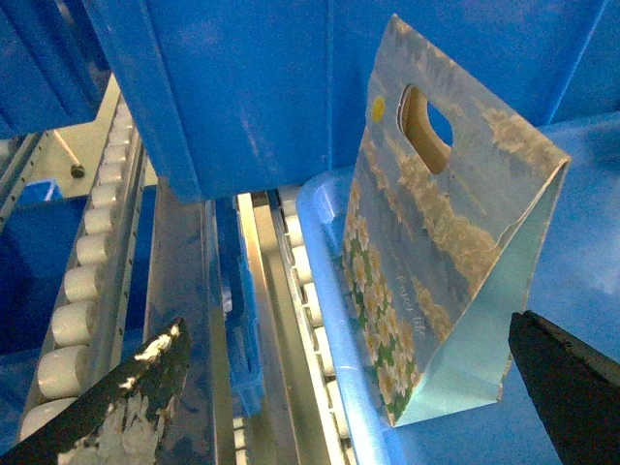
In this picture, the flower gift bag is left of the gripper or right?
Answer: right
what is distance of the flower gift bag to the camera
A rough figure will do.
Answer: around 5 in
